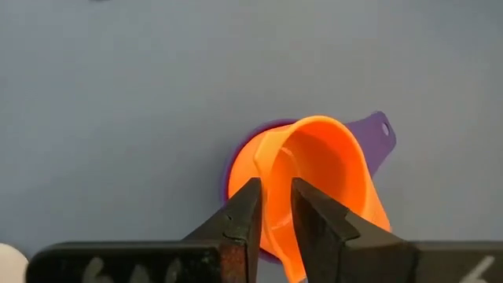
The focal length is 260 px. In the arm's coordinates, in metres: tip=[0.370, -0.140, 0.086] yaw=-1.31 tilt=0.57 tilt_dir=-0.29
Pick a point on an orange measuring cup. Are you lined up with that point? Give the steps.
Orange measuring cup: at (308, 149)
Spot straight below the gripper: (227, 183)
Error right in the image ≈ 0.040 m
Error up in the image ≈ 0.022 m
Image right, in the arm's axes = (cos(yaw), sin(yaw)) = (cos(-1.31), sin(-1.31)) = (0.258, -0.966)
Image up, in the arm's axes = (-sin(yaw), cos(yaw)) = (0.966, 0.258)
Move = error right × image right + error up × image up = 0.040 × (0.258, -0.966) + 0.022 × (0.966, 0.258) = (0.032, -0.033) m
Goal = tip + move = (0.370, -0.140) + (0.032, -0.033) = (0.402, -0.173) m
Length of the move = √(0.032² + (-0.033)²) = 0.046 m
Lined up (within 0.02 m)? 0.046 ≥ 0.02, so no
